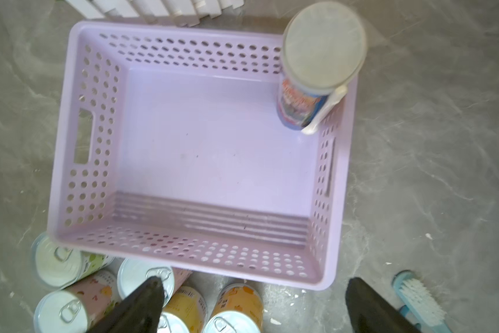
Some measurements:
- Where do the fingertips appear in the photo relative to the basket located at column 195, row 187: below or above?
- below
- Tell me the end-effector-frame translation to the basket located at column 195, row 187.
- 89 millimeters left, 66 millimeters down, 205 millimeters forward
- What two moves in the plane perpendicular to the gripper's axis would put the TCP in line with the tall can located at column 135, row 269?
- 151 millimeters left, 127 millimeters down
